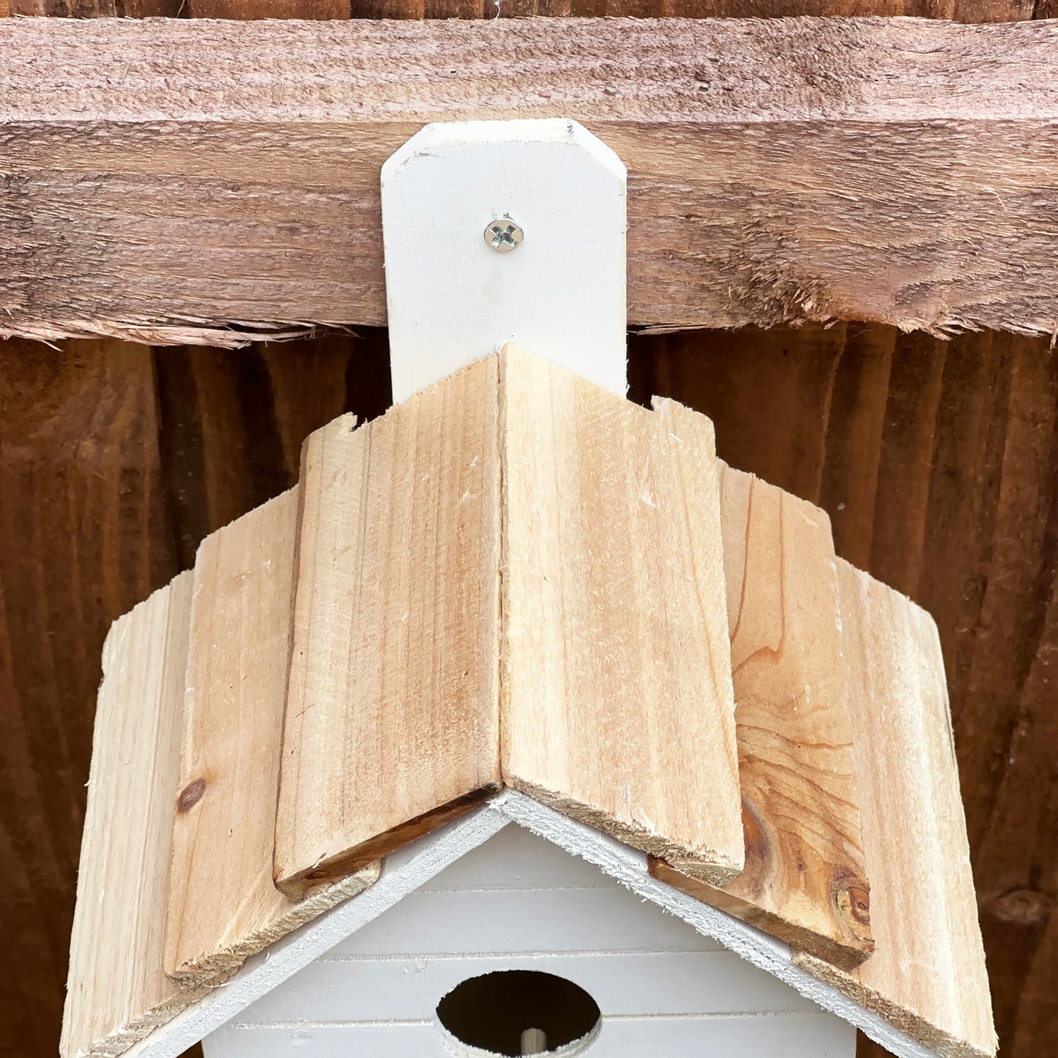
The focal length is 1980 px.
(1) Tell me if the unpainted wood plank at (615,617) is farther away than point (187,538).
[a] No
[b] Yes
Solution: a
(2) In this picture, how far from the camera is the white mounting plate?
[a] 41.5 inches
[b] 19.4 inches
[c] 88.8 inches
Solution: b
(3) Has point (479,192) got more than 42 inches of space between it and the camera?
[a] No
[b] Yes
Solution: a
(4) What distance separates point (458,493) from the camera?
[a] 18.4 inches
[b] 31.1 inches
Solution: a
